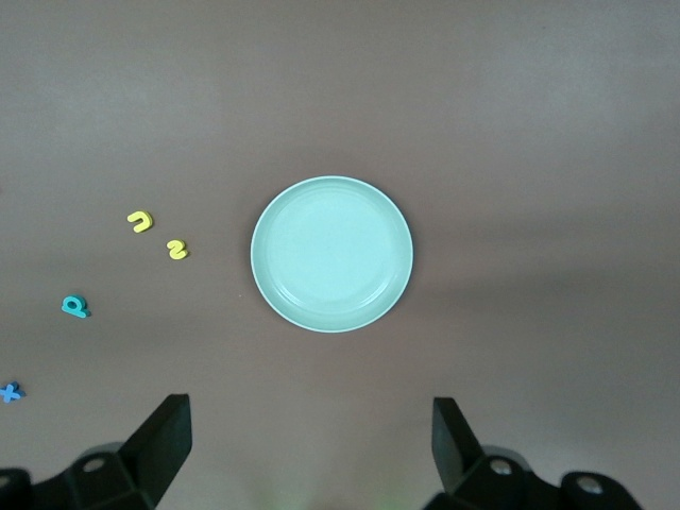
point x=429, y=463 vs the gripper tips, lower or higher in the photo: lower
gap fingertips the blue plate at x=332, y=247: 36.5 cm
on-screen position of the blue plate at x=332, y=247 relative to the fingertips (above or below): above
